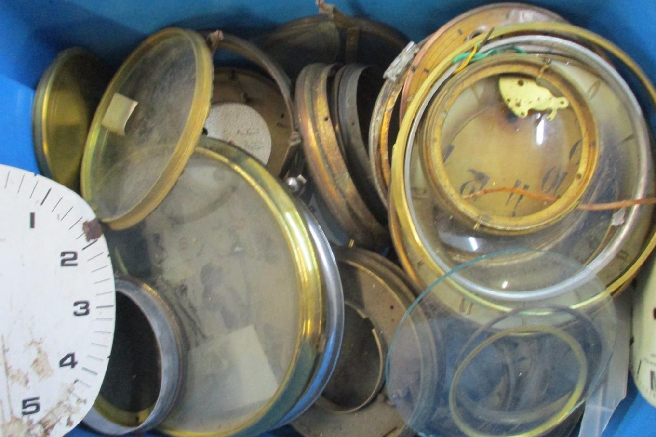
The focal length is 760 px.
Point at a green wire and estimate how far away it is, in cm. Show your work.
Position in the image: (488, 54)
Edge pixels: (452, 59), (524, 49)
Size in pixels = √((524 − 452)² + (59 − 49)²) = 73 px
True size ≈ 4.8 cm
Depth = focal length × true size / size in pixels = 760 × 4.8 / 73 = 50.0 cm
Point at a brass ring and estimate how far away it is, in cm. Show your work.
Position in the image: (545, 424)
Edge pixels: (455, 424), (584, 353)
Size in pixels = √((584 − 455)² + (424 − 353)²) = 147 px
True size ≈ 9.9 cm
Depth = focal length × true size / size in pixels = 760 × 9.9 / 147 = 51.2 cm
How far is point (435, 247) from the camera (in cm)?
51.6
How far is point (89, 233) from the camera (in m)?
0.52
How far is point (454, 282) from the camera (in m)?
0.50
